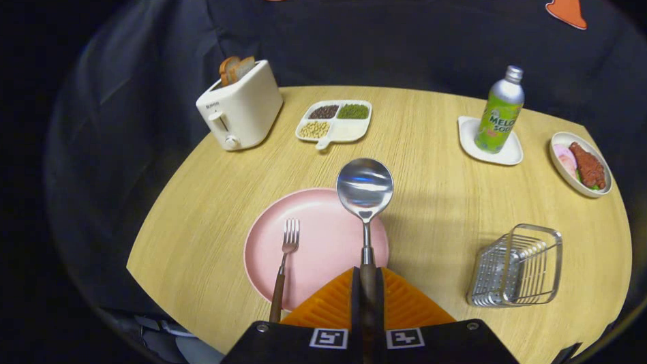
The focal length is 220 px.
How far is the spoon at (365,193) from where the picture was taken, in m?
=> Depth: 0.16 m.
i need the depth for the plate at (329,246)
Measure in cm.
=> It's 31 cm away.
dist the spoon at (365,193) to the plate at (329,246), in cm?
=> Somewhere around 17 cm.
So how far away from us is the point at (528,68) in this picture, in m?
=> Its depth is about 0.33 m.
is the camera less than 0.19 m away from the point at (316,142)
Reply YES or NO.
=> NO
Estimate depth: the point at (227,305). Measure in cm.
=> Around 28 cm.
